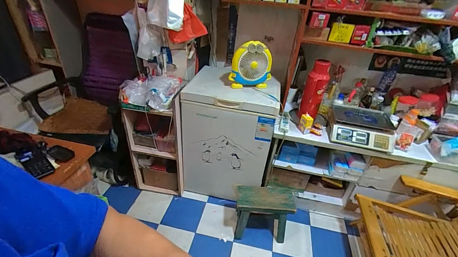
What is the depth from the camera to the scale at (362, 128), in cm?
146.0
